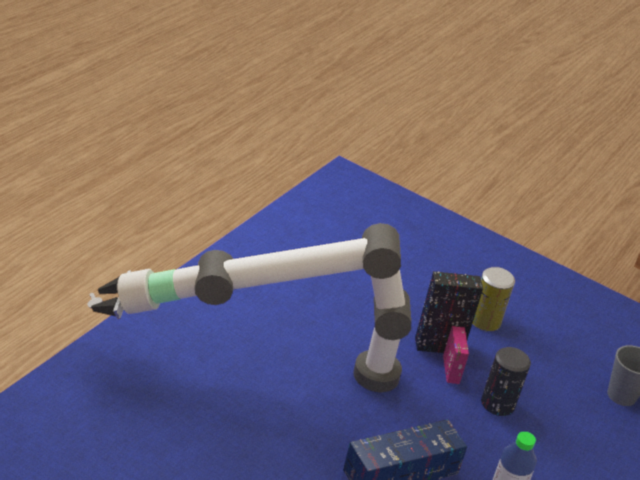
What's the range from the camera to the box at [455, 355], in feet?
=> ~7.5 ft.
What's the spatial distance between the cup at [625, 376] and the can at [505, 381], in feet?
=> ~0.8 ft.
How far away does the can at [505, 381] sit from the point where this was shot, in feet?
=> ~7.3 ft.
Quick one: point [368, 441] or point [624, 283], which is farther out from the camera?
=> Point [624, 283].
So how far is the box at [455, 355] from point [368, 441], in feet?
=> ~1.0 ft.
